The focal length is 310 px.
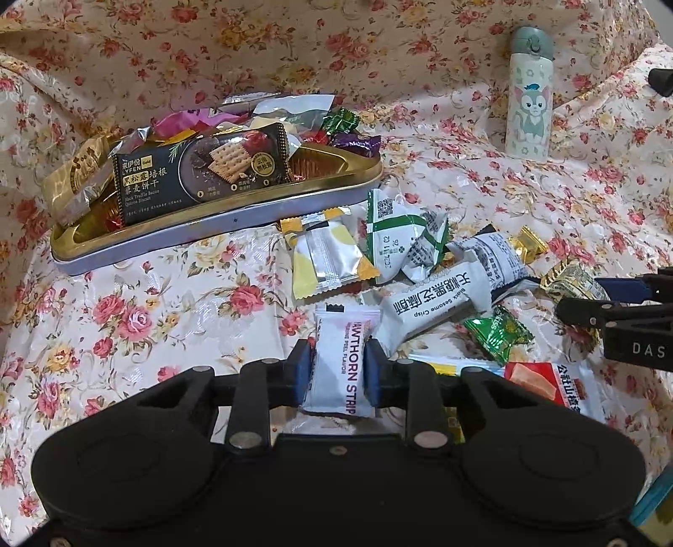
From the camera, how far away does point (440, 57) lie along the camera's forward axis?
33.4 cm

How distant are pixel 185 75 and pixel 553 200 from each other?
1.469 feet

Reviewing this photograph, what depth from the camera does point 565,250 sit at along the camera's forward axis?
0.771 feet

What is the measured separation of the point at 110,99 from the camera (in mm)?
256

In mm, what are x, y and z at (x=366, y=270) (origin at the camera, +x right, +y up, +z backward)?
(16, 2, -195)

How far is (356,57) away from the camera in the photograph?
31.5 cm

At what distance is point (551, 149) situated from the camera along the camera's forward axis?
367 millimetres

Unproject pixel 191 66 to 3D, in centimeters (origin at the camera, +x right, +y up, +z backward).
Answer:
(-17.1, 24.0, -27.3)

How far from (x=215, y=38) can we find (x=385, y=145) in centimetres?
23.2

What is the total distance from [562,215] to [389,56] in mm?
279

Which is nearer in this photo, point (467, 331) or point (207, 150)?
point (467, 331)

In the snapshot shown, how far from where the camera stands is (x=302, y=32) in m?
0.269

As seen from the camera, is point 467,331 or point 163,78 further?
point 163,78

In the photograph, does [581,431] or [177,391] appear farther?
[177,391]

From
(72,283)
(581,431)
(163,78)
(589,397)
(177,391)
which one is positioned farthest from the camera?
(163,78)

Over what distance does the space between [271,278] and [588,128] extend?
471mm

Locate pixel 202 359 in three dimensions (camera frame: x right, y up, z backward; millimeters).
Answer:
(-79, -49, -163)

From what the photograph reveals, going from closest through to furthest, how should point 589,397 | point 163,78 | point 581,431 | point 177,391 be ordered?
point 581,431 → point 177,391 → point 589,397 → point 163,78

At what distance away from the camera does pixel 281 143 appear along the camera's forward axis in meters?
0.232

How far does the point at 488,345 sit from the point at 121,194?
268mm

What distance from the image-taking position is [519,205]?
0.883 ft

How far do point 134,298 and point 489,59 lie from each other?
0.512 m

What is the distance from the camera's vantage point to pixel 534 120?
318 mm
